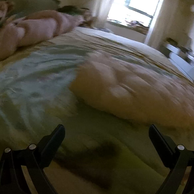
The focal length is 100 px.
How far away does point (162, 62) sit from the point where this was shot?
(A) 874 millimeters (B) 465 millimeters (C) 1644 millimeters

(A)

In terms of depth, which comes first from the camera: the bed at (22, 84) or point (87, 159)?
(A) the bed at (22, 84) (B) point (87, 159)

(B)

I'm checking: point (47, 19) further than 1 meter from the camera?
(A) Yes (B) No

(B)

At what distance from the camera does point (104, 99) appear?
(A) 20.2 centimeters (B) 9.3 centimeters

(A)

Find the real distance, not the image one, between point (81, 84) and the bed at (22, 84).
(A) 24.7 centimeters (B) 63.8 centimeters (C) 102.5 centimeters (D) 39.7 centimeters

(A)

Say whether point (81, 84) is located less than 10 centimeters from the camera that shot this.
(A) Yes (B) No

(B)

